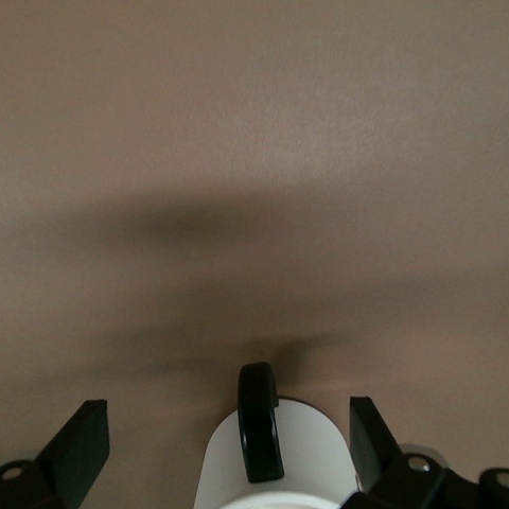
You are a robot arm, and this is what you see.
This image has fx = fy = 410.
Prompt: To aim the TCP right at the mug at (312, 457), is that up or down in the image?
Response: Down.

Prompt: Estimate the left/right move needed to align the gripper with the mug at (312, 457). Give it in meters.
Response: Right 0.038 m.

Prompt: would 0.01 m of forward travel leave the gripper short of the mug at (312, 457)
(Y/N)
Response: Y.

